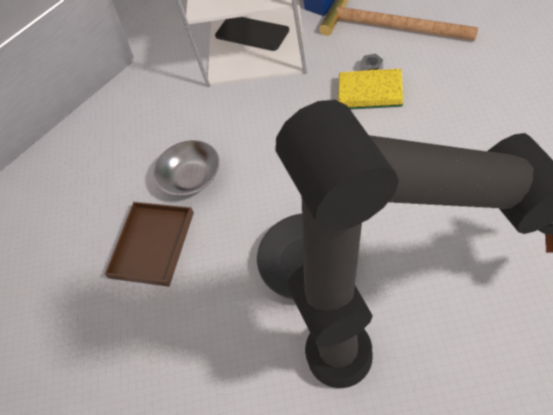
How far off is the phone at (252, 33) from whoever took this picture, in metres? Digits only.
1.166

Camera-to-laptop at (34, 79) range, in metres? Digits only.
1.020

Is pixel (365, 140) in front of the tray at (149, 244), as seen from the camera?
Yes.

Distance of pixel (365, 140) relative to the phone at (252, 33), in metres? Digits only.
0.818

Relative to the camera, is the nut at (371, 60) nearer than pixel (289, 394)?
No.

